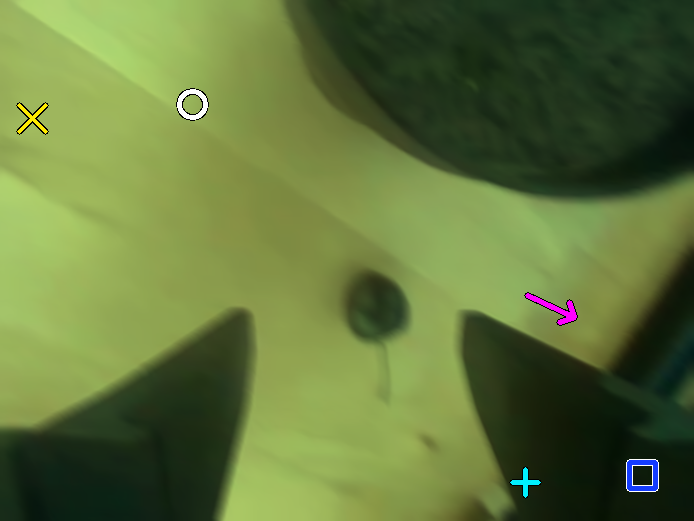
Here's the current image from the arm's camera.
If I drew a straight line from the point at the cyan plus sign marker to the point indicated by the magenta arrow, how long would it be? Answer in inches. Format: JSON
{"value_in": 6.1}
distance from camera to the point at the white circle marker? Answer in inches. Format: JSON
{"value_in": 6.6}
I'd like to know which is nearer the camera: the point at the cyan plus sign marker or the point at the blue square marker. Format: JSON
{"value": "point at the blue square marker"}
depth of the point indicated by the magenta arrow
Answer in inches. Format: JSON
{"value_in": 8.6}
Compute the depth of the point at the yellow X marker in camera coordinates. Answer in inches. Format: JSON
{"value_in": 6.2}
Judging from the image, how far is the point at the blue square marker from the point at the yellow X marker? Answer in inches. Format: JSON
{"value_in": 7.6}
